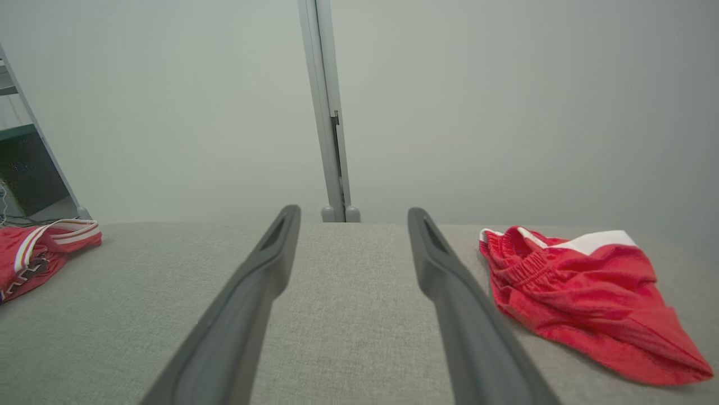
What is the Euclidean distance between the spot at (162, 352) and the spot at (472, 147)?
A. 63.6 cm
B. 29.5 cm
A.
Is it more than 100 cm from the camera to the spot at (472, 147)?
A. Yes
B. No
B.
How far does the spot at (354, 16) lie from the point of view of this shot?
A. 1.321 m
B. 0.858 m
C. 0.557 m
C.
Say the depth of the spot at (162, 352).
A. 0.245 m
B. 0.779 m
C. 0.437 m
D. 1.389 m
A.
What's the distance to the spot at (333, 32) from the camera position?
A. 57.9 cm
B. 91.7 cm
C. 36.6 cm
A.
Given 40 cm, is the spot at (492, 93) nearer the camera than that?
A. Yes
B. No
B.
